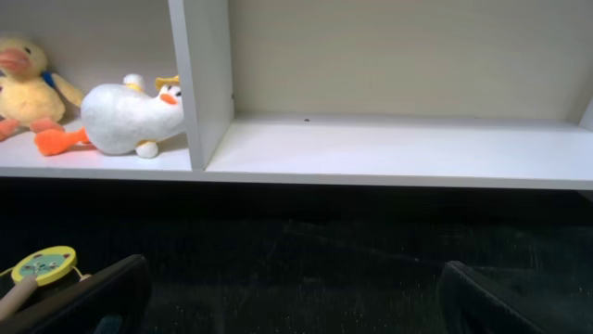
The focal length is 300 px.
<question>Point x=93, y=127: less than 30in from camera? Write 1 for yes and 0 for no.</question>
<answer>1</answer>
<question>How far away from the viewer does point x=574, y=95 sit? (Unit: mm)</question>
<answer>444mm.</answer>
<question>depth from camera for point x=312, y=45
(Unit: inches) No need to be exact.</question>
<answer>17in.</answer>
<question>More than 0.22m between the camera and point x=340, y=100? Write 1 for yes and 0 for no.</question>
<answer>1</answer>
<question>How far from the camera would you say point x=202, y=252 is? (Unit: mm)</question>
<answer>337mm.</answer>
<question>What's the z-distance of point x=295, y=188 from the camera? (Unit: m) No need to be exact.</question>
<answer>0.45m.</answer>
